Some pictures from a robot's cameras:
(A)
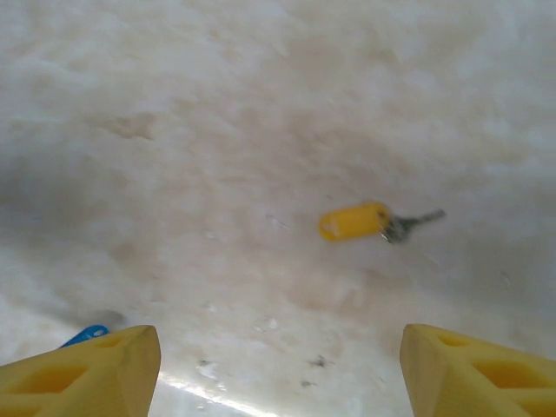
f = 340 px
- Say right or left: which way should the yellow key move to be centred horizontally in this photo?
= left
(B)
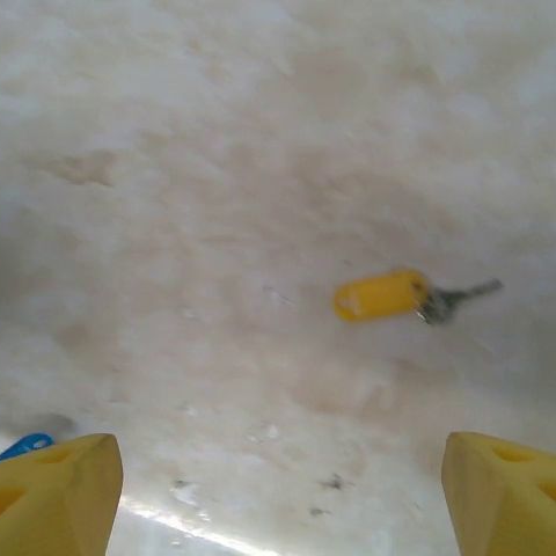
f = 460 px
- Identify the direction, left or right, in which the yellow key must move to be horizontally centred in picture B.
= left
